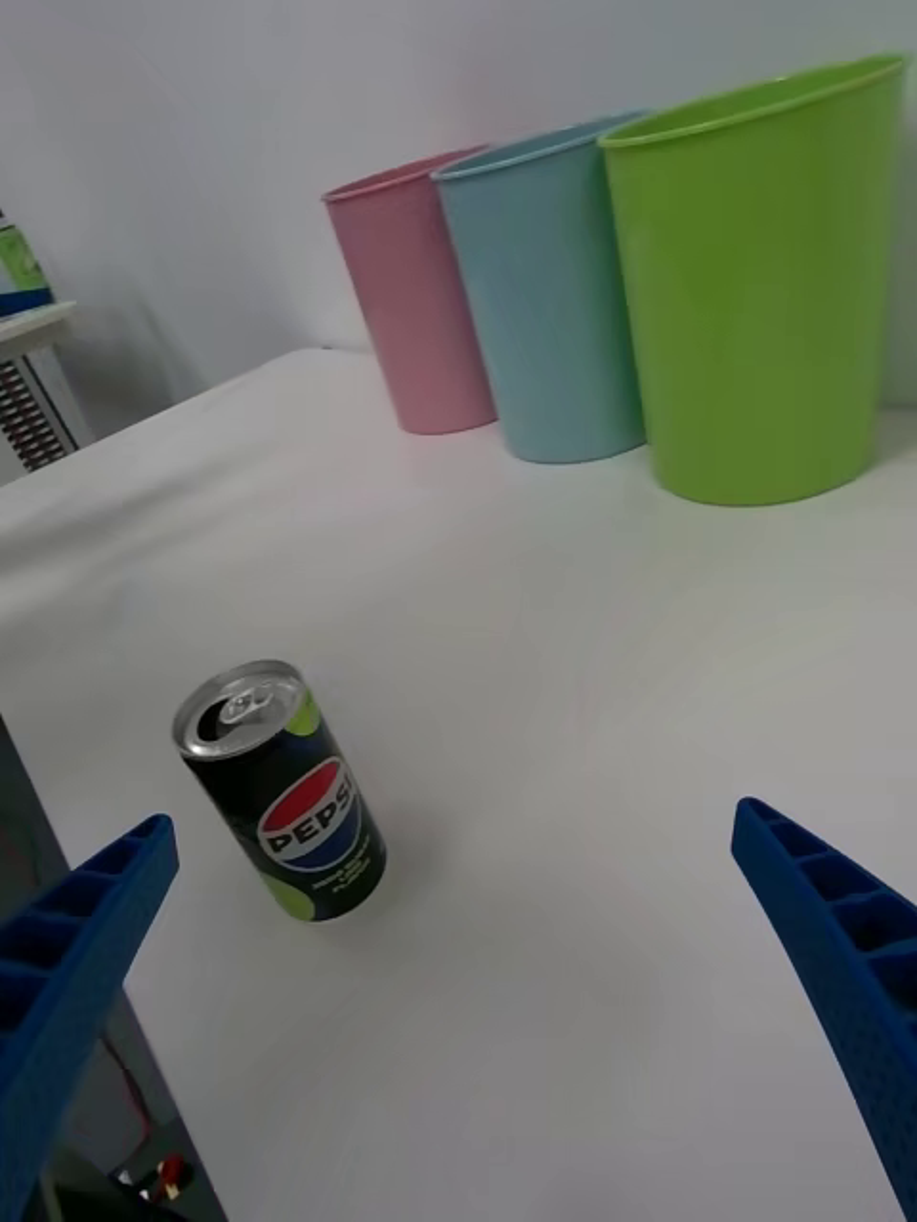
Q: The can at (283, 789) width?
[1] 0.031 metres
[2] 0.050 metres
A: 2
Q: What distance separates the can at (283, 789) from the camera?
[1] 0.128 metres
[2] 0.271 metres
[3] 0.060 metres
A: 2
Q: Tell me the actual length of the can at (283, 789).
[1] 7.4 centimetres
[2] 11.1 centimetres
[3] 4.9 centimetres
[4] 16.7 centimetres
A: 2
